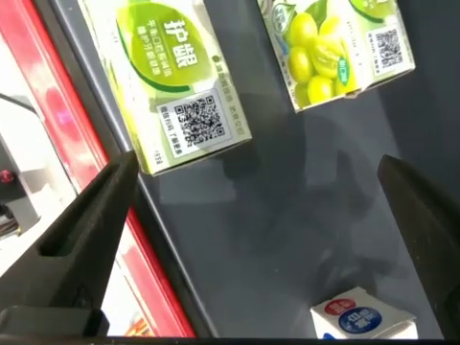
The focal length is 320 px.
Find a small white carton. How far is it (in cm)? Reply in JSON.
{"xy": [360, 321], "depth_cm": 16.1}
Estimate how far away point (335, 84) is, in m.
0.150
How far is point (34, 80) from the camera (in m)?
0.159
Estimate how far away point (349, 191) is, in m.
0.196
